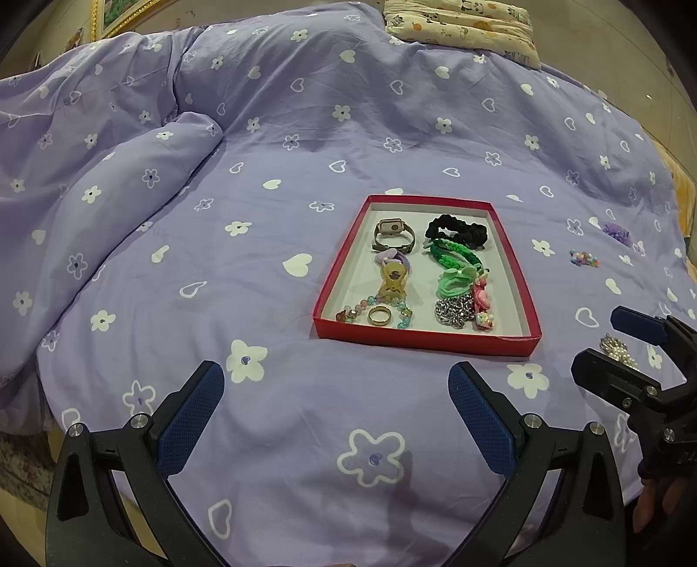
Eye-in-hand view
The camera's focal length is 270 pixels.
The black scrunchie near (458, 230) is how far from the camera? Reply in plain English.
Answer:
Approximately 34.9 cm.
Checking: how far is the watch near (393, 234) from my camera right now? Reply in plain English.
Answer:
I'd estimate 38.3 cm.
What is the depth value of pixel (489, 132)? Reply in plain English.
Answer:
Close to 49.6 cm.
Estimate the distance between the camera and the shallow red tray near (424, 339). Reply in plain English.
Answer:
About 21.3 cm from the camera.
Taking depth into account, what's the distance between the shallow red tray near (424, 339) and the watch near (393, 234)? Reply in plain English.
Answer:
The distance is about 20.9 cm.
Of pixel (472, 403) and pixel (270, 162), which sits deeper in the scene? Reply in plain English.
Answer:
Pixel (270, 162), by depth.
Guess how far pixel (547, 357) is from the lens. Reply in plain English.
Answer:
The camera is 18.6 cm from pixel (547, 357).
